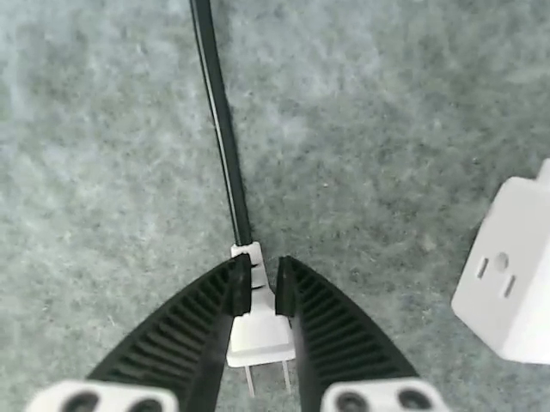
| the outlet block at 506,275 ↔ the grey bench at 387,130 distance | 5.5 cm. |
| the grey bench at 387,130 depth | 11.9 cm. |
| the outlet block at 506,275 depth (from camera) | 11.3 cm. |
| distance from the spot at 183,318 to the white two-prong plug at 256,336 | 3.7 cm. |
